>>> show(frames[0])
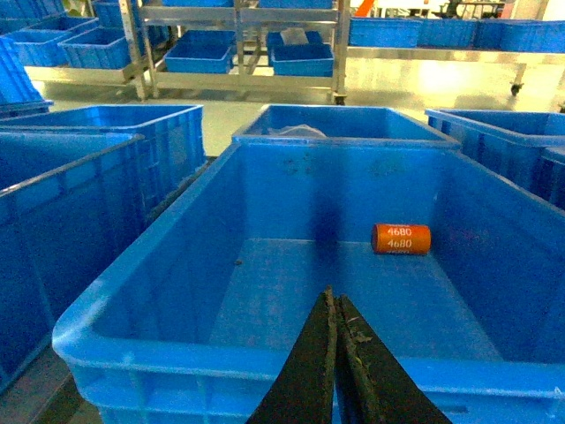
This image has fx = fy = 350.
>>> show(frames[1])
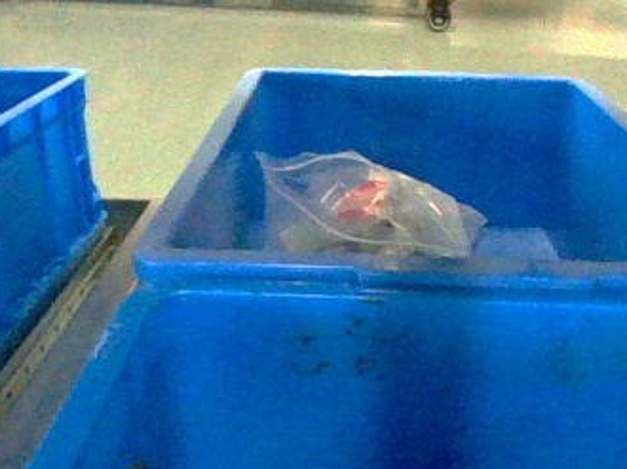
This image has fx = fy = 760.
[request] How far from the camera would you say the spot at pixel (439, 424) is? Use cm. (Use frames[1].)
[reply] 39cm
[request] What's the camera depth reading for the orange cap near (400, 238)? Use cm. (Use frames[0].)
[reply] 52cm
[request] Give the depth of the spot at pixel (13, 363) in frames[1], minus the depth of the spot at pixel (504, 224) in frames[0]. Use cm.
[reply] 25cm
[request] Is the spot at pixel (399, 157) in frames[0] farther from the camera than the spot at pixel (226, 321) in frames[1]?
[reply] yes
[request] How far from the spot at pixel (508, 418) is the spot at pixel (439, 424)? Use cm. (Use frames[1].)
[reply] 4cm
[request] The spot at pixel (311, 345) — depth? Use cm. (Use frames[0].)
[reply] 8cm
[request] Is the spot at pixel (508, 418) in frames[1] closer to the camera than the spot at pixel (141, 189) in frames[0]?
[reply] yes
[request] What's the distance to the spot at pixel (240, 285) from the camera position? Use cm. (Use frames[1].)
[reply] 37cm
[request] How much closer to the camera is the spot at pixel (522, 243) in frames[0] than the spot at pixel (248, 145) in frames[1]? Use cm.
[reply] 39cm
